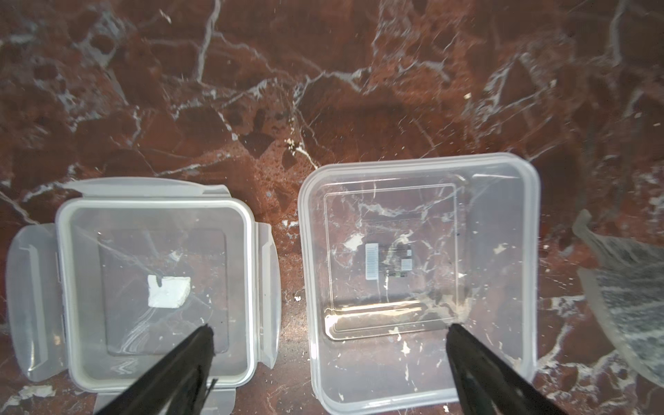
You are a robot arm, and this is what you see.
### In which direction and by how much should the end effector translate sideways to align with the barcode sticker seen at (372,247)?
right: 4.3 cm

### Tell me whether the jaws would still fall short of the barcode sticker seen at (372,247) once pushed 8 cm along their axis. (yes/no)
yes

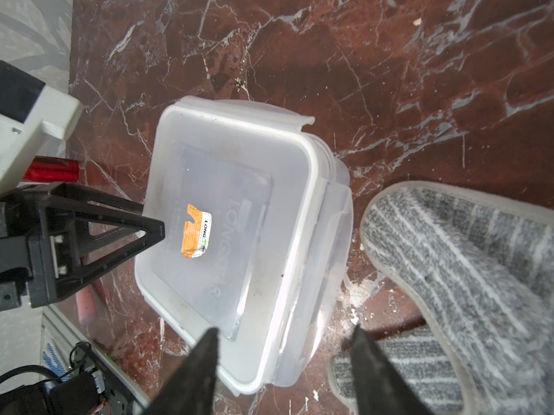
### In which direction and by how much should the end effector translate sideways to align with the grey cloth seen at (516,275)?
right: 14.1 cm

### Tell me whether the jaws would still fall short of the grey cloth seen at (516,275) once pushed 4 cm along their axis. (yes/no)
yes

